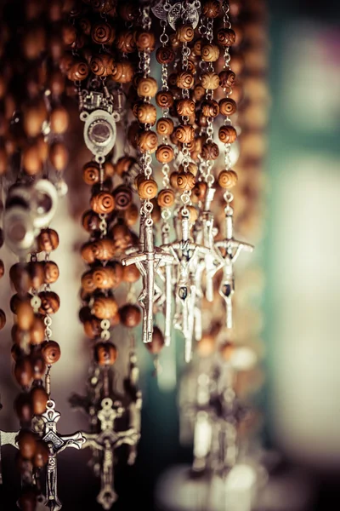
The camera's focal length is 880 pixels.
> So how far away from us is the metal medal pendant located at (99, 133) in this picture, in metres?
0.293 m.
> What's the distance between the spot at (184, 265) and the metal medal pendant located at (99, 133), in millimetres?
53 mm.
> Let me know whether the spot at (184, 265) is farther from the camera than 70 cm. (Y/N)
N.
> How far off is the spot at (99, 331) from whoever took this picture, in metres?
0.295 m.
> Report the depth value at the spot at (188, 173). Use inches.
11.0 in.
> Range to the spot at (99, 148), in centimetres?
29.3 cm.
